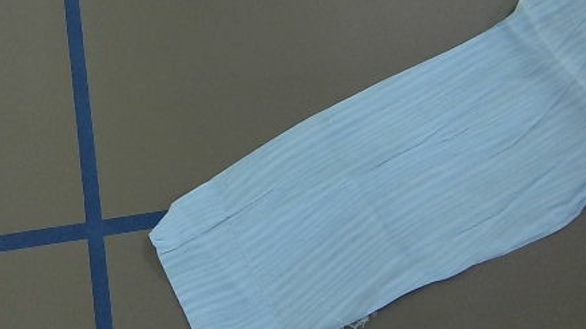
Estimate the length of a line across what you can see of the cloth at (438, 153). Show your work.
Actual size ~ 13.0 cm
Endpoints: (389, 79), (504, 253)
Apparent size = sqrt((504 - 389)**2 + (253 - 79)**2) = 209 px
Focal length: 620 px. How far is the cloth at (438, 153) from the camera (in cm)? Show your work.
Depth = focal length * actual size / apparent size = 620 * 13.0 / 209 = 38.6 cm
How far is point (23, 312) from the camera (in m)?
0.374
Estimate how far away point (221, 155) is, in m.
0.404
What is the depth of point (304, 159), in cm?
40.1
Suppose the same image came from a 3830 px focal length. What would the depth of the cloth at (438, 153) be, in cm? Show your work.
Depth = focal length * actual size / apparent size = 3830 * 13.0 / 209 = 238.2 cm
